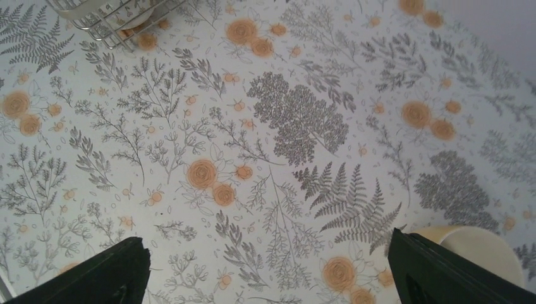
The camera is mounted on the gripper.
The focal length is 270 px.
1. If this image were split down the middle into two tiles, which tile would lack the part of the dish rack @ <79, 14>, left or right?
right
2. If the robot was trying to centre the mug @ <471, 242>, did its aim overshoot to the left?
yes
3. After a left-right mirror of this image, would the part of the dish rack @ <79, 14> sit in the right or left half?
right
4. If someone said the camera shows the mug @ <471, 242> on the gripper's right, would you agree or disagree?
agree
